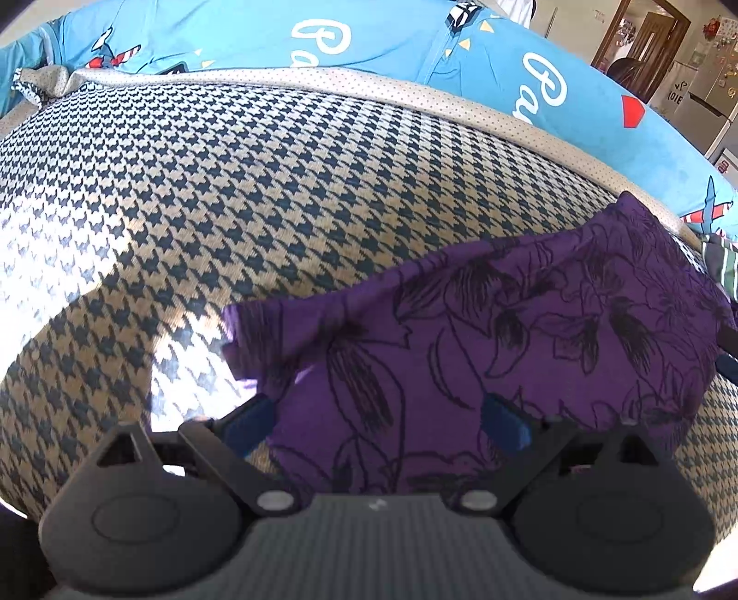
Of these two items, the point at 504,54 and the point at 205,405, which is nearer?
the point at 205,405

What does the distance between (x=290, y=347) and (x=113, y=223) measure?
18.5cm

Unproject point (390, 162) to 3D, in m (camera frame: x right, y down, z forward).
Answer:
(0.013, -0.150, 0.307)

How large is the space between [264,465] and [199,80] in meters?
0.49

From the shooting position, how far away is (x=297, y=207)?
0.25 m

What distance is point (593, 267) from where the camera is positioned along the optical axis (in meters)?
0.25

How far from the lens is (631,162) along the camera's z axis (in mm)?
412

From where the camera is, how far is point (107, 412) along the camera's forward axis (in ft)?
0.45

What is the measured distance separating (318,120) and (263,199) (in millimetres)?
147

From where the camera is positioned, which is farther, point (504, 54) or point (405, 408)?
point (504, 54)

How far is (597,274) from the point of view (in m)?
0.25

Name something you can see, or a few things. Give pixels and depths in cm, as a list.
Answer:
- houndstooth cover (276, 185): 26.1 cm

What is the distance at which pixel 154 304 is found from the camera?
17.8 centimetres

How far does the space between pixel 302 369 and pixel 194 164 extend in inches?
8.74

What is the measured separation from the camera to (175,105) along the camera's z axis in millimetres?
304

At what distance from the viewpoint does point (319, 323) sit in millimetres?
187

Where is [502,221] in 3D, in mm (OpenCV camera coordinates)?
(118, -90, 299)

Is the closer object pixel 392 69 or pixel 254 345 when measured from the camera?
pixel 254 345
